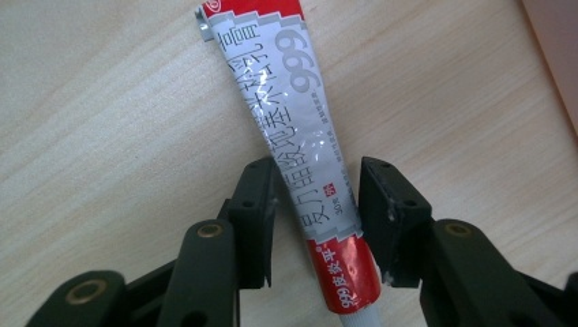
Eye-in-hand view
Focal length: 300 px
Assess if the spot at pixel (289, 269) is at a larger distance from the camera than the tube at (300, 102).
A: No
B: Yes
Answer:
B
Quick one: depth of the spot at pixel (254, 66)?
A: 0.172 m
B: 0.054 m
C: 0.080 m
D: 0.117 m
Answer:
C
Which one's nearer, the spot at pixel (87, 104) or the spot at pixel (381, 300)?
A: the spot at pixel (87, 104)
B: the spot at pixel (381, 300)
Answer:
A
